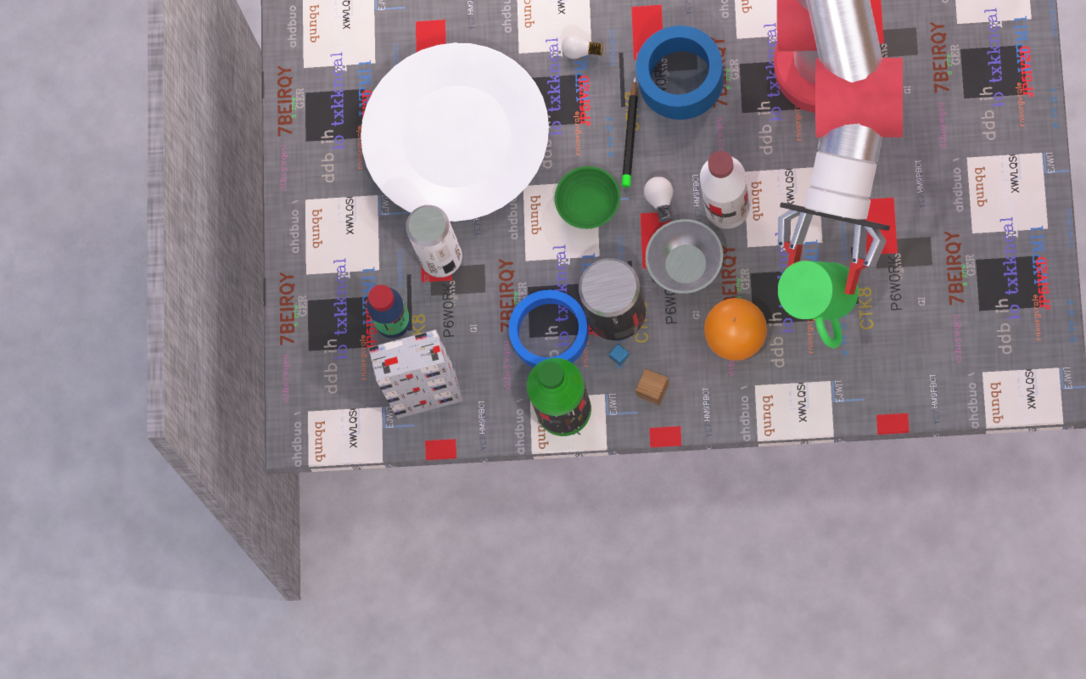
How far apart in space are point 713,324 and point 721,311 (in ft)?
0.064

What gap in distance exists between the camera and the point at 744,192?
4031 millimetres

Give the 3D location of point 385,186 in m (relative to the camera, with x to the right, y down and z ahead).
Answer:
(-0.197, -0.191, 4.157)

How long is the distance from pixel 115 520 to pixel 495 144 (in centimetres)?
101.5

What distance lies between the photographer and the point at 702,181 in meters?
4.006

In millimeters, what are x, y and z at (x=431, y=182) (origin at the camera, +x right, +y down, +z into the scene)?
(-140, -197, 4170)

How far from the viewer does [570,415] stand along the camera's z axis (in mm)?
3984

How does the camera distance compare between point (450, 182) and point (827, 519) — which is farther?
point (827, 519)

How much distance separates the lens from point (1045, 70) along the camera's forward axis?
4.133 meters

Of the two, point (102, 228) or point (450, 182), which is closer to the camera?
point (450, 182)

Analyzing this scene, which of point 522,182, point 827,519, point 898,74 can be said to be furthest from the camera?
point 827,519

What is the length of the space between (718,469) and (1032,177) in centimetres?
85.9

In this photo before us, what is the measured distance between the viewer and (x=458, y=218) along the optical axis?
13.560ft

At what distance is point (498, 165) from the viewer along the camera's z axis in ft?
13.670

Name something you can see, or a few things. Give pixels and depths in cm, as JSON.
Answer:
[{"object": "bowl", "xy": [587, 197], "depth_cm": 414.3}]

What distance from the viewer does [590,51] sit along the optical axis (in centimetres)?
418.1

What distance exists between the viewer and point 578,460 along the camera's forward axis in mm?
4802

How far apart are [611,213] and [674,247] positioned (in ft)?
0.294
